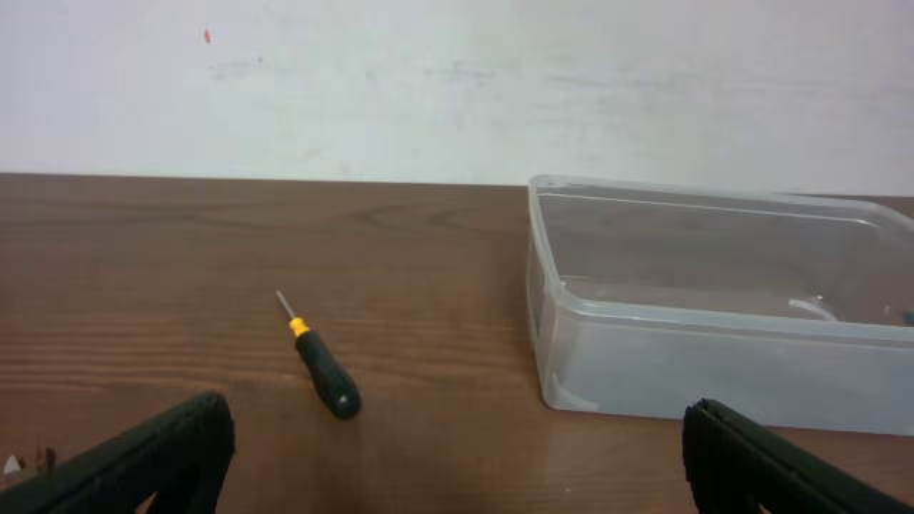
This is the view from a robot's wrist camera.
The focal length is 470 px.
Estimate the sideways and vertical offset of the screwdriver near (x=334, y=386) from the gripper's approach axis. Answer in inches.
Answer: Left: 3.1 inches; down: 5.1 inches
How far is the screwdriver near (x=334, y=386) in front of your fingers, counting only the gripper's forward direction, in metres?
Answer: Approx. 0.157 metres
